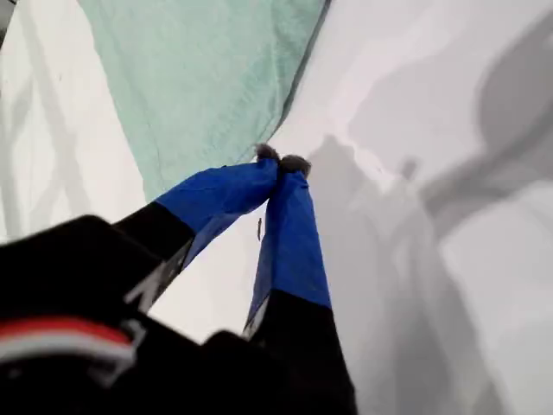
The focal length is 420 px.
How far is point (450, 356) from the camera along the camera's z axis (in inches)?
7.09

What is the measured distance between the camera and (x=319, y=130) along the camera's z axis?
0.225 metres

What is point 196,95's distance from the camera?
290 millimetres

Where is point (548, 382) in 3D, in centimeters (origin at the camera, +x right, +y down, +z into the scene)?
(10.1, 6.5, 15.7)

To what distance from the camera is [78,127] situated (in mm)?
439

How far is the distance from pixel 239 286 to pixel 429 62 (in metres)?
0.162

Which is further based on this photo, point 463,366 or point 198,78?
point 198,78

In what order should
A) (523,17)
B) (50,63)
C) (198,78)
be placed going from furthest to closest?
(50,63) > (198,78) > (523,17)

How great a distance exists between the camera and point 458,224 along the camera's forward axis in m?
0.179

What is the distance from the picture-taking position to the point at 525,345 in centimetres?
16.2

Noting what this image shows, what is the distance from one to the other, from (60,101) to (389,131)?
404 millimetres

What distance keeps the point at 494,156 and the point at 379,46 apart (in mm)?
76

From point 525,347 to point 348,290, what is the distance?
3.04 inches

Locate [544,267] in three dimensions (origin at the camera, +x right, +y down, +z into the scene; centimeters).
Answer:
(10.0, 2.2, 15.9)

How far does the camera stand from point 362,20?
210 millimetres

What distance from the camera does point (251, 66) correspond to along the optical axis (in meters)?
0.253

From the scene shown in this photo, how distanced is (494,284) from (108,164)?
339 millimetres

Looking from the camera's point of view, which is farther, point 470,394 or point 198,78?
point 198,78

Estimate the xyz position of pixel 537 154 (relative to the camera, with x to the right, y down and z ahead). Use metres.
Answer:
(0.099, -0.020, 0.161)

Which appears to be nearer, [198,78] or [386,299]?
[386,299]

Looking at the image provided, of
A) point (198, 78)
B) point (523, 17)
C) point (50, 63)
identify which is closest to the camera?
point (523, 17)

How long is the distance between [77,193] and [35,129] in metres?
0.139

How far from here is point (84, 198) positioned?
43.0 cm
